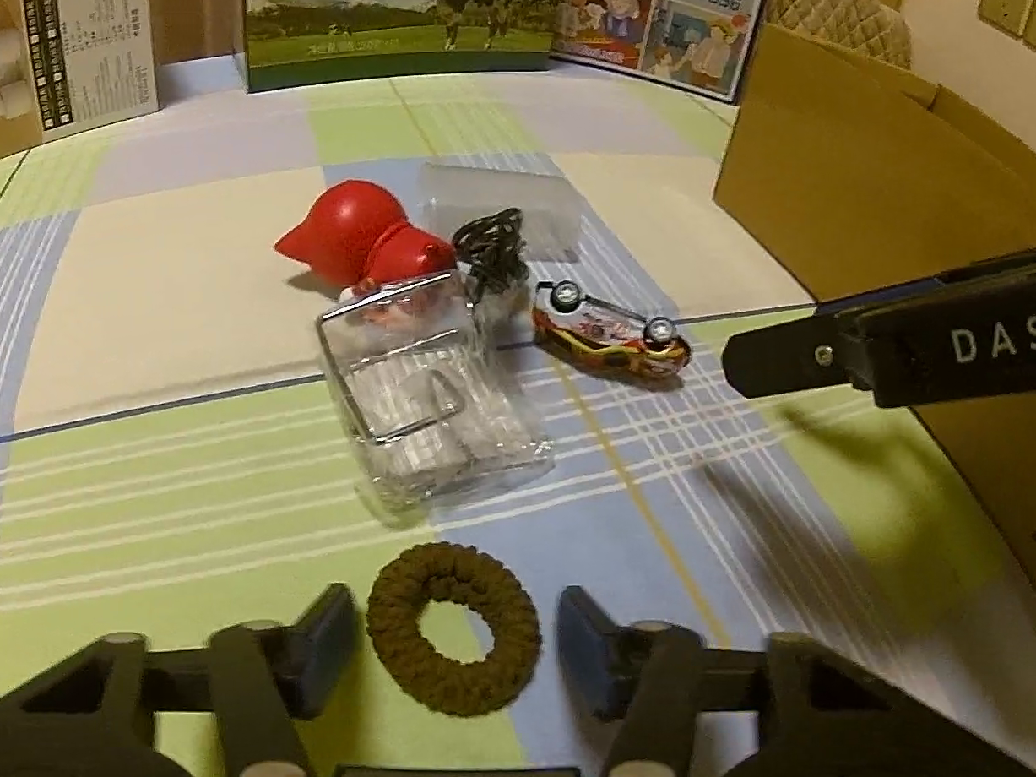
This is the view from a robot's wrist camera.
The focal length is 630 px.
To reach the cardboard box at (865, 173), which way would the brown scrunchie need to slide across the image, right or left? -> right
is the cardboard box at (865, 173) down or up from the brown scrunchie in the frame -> up
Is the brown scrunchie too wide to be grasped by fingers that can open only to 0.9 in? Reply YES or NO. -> YES
